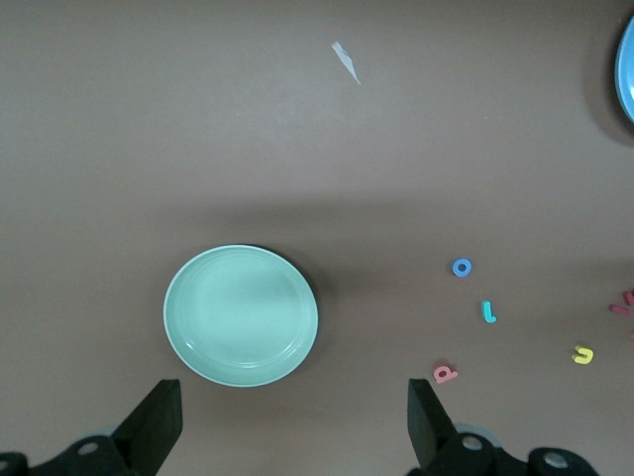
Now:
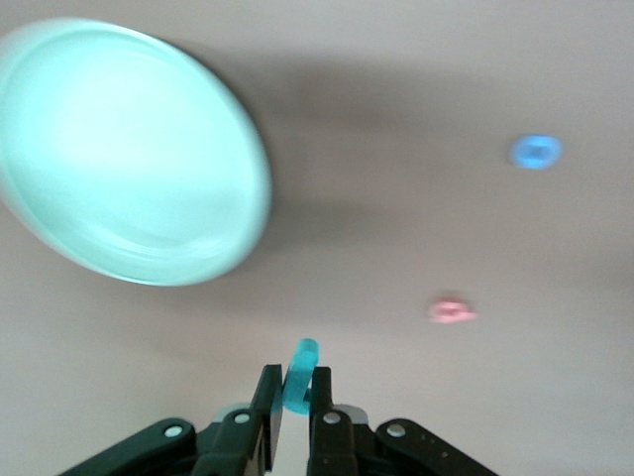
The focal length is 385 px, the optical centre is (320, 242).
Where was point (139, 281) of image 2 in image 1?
[239, 381]
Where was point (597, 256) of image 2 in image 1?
[518, 319]
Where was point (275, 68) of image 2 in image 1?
[312, 246]
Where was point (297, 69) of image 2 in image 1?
[324, 245]
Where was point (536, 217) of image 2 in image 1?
[473, 302]
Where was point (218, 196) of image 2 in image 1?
[286, 319]
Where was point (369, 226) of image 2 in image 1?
[376, 324]
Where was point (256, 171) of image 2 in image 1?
[308, 301]
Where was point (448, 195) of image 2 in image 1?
[418, 298]
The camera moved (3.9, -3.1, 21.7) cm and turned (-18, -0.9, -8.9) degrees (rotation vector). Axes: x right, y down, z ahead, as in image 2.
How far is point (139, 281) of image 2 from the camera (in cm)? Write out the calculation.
In image 1: (239, 381)
Lens distortion: small
Corrected for the turn = (239, 381) rotated by (18, 0.9, 8.9) degrees = (239, 242)
Parallax in x = 239 − 139 = 100 px
Pixels from centre = 239 − 320 = -81 px
Depth = (focal length × move right − pixels from centre × move ahead) / parallax = (385 × 3.9 − (-81) × 21.7) / 100 = (1501.5 − (-1757.7)) / 100 = 3259.2 / 100 = 32.6 cm
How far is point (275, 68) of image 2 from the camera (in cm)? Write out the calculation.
In image 1: (312, 246)
Lens distortion: small
Corrected for the turn = (312, 246) rotated by (18, 0.9, 8.9) degrees = (327, 121)
Parallax in y = 121 − 68 = 53 px
Pixels from centre = 121 − 242 = -121 px
Depth = (focal length × move down − pixels from centre × move ahead) / parallax = (385 × (-3.1) − (-121) × 21.7) / 53 = (-1193.5 − (-2625.7)) / 53 = 1432.2 / 53 = 27.0 cm
